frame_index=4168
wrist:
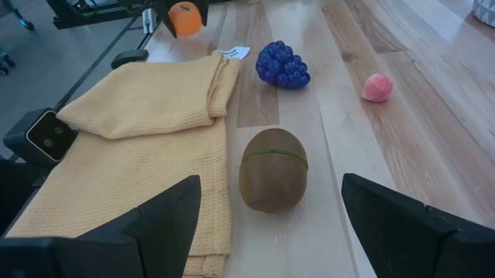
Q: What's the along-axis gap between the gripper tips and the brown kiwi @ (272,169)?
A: Roughly 5.9 cm
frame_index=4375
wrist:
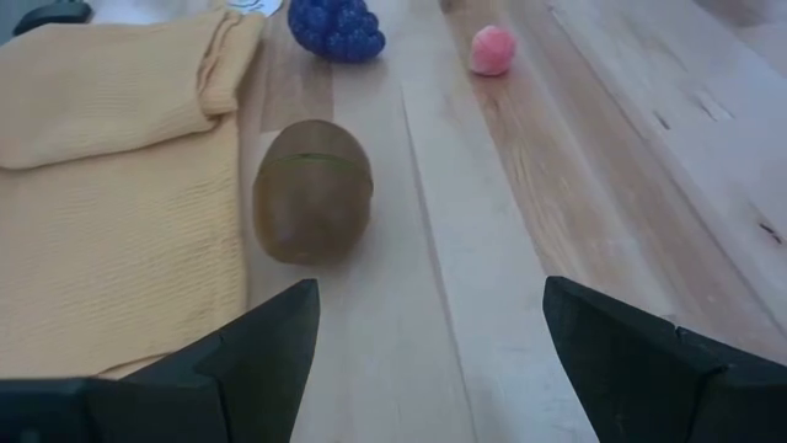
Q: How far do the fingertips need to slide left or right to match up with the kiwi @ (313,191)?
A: 4.2 cm left
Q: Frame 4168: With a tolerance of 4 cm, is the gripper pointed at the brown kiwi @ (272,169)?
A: Yes
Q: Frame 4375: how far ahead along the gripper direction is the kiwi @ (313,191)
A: Roughly 5.4 cm
